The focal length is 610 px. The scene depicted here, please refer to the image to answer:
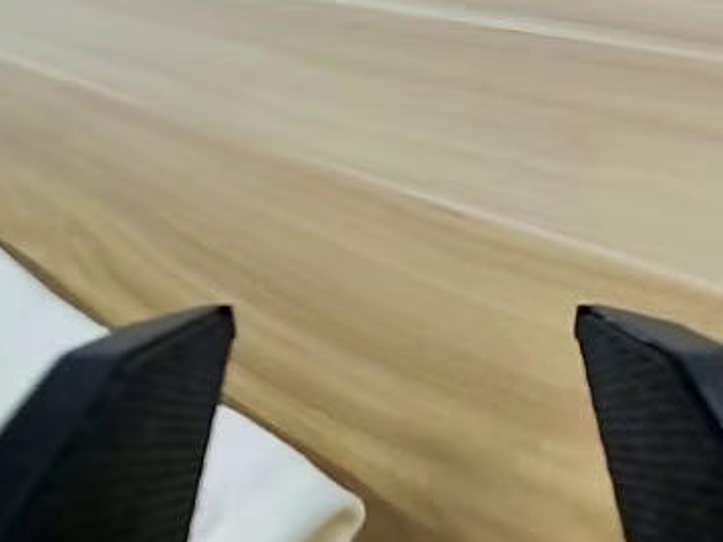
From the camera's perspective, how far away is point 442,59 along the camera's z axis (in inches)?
10.37

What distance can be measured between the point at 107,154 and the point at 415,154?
0.410ft

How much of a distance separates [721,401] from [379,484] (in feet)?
0.273

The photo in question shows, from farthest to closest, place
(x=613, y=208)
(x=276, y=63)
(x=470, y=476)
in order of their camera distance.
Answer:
1. (x=276, y=63)
2. (x=613, y=208)
3. (x=470, y=476)

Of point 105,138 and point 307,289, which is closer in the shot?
point 307,289

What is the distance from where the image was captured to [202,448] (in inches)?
3.58

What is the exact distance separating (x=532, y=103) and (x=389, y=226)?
0.083 m

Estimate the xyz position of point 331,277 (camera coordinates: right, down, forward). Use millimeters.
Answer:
(-9, 2, 181)

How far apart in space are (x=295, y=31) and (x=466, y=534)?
25.2 cm

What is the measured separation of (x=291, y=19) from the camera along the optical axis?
1.018 ft

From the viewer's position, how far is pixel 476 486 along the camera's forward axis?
130 mm

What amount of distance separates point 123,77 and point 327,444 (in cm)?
22.4

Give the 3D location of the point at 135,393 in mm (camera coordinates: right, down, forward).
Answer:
(-26, 14, 70)

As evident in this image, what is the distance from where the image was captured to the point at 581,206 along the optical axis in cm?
18.8

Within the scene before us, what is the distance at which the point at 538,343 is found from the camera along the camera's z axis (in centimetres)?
15.4

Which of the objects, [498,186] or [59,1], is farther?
[59,1]

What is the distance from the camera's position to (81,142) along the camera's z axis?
255 millimetres

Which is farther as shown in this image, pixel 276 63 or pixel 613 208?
pixel 276 63

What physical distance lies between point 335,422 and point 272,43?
0.211 meters

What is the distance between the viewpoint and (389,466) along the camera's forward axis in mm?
136

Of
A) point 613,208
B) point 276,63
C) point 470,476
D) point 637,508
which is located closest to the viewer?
point 637,508

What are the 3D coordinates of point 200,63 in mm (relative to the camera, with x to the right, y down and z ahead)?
(-76, -98, 289)

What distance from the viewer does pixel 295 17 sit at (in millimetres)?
312
